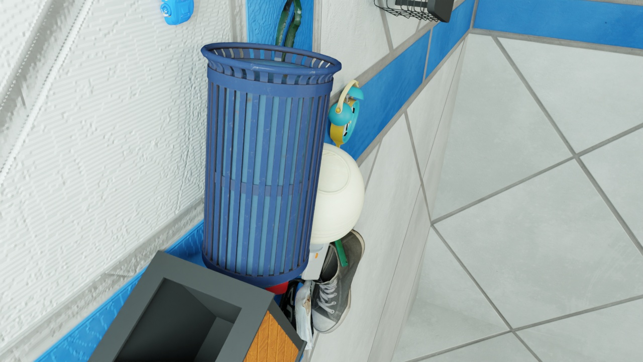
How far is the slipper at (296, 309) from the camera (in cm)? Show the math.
Edge pixels: (304, 280), (305, 349)
True size across the line of sight: about 11.9 cm
Size in the image = sqrt((305 - 304)^2 + (349 - 280)^2) = 69 px
Focal length: about 460 px
Distance = focal length * true size / size in the image = 460 * 11.9 / 69 = 79.3 cm
